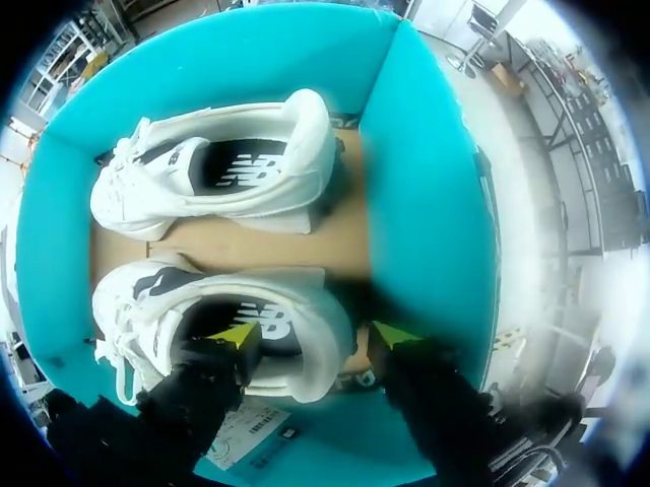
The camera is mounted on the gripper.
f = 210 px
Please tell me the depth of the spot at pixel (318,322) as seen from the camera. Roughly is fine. about 95 mm
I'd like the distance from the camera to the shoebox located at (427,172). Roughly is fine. about 98 mm
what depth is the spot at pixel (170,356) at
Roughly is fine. about 82 mm
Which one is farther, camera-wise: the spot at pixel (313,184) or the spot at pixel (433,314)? the spot at pixel (313,184)
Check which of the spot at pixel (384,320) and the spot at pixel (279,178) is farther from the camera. the spot at pixel (384,320)
